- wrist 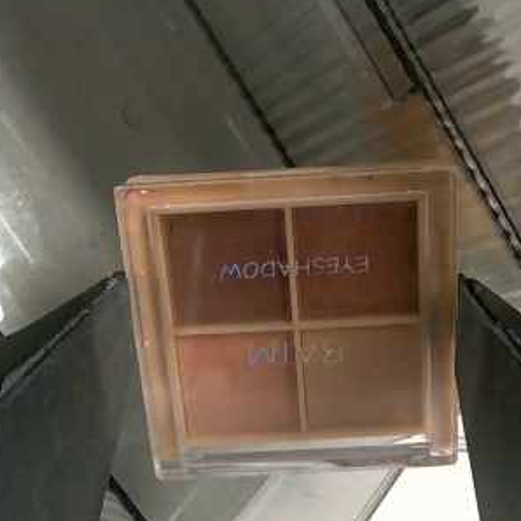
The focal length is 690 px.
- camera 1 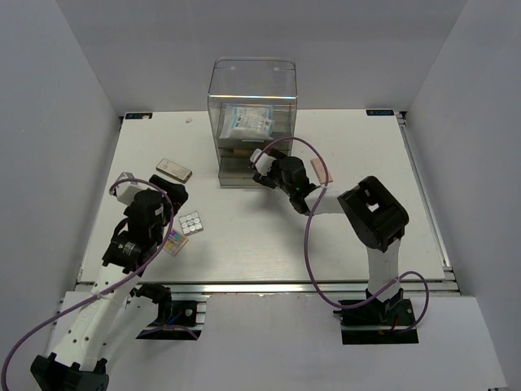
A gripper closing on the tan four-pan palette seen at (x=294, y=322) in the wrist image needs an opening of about 0.067m.
